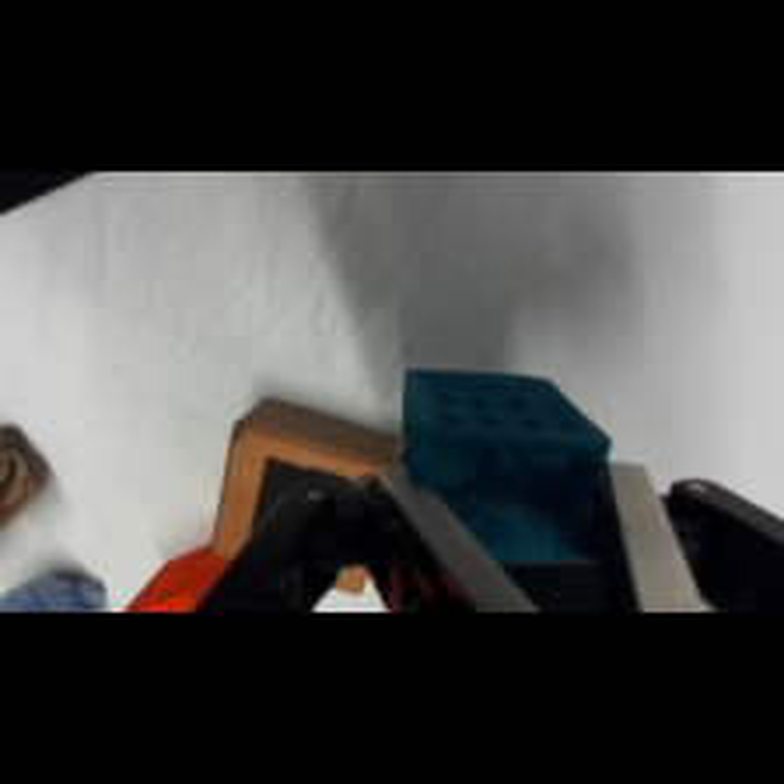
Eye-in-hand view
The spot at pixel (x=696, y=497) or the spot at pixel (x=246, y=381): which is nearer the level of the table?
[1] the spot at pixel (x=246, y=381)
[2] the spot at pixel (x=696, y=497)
[1]
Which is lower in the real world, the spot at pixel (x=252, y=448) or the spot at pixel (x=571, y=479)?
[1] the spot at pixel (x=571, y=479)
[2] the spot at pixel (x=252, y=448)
[2]
